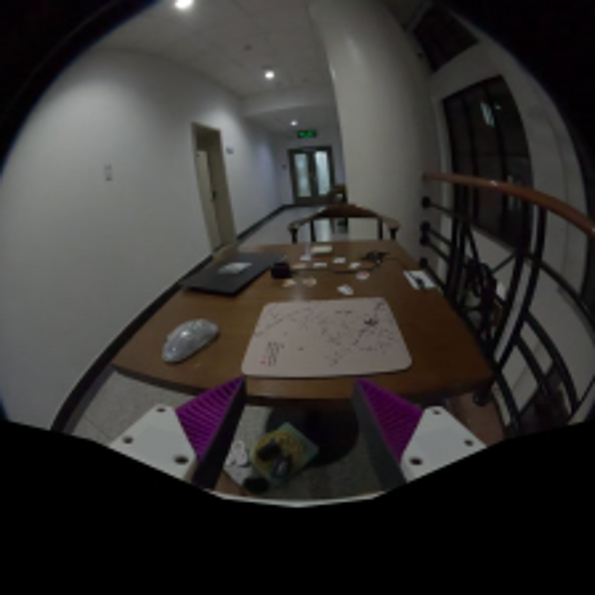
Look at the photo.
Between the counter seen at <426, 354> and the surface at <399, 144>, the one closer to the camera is the counter seen at <426, 354>.
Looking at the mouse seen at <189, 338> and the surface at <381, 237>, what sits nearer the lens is the mouse seen at <189, 338>.
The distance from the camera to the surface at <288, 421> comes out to 40 inches.
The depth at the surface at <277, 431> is 36 inches.
